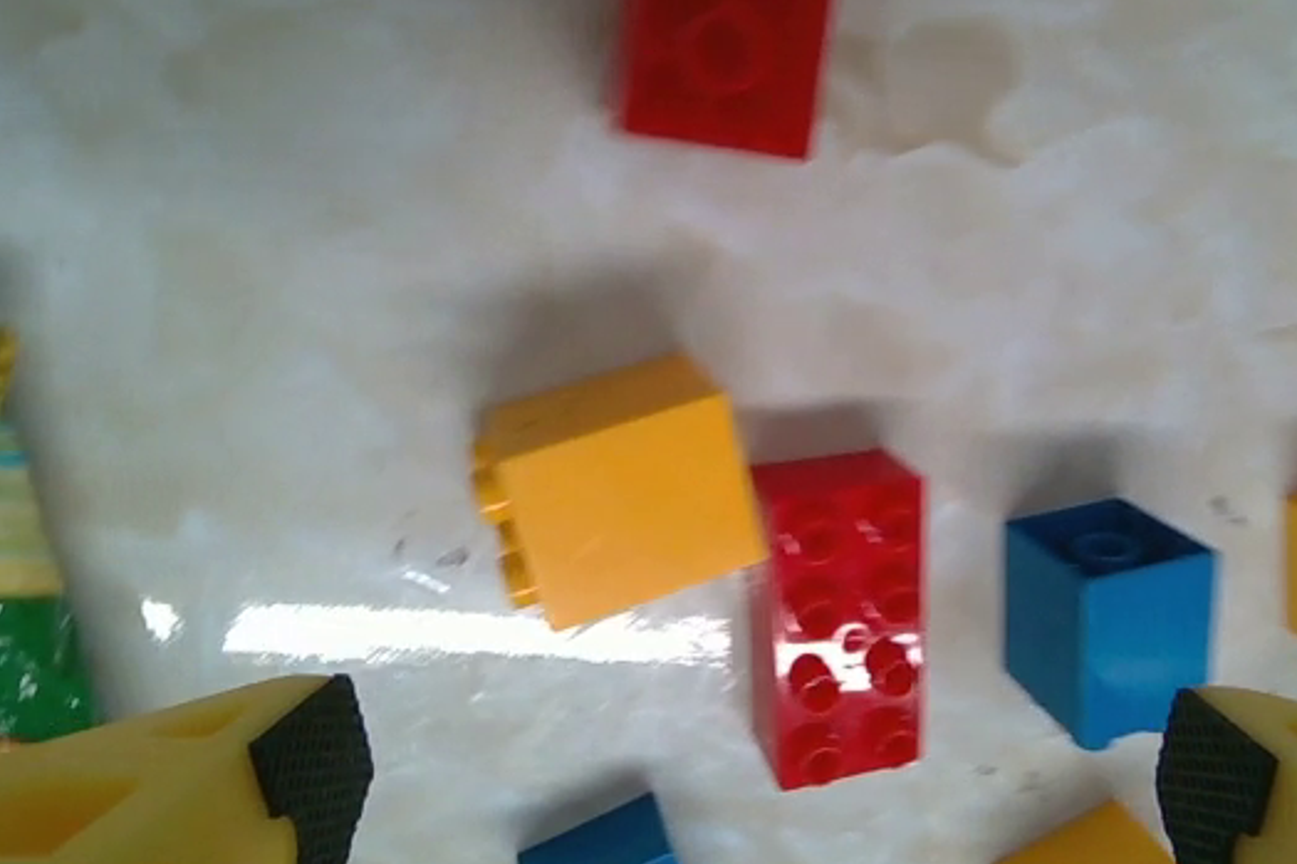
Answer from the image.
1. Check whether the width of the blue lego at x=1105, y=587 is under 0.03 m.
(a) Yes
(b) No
b
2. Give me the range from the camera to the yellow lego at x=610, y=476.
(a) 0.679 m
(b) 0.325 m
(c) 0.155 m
c
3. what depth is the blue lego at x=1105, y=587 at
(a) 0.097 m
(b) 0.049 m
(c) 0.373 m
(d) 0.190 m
d
